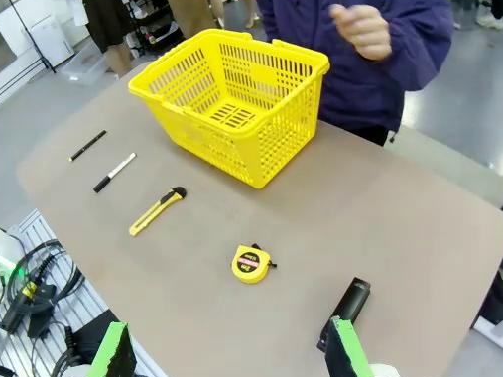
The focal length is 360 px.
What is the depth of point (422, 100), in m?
1.988
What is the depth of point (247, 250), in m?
0.608
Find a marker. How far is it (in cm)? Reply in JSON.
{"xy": [113, 173], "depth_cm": 84.3}
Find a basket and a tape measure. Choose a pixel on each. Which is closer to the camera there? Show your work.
Basket: pixel (232, 96), depth ≈ 87.6 cm
Tape measure: pixel (252, 263), depth ≈ 59.3 cm
Depths: 59.3 < 87.6
Closer: tape measure
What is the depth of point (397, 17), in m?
0.558
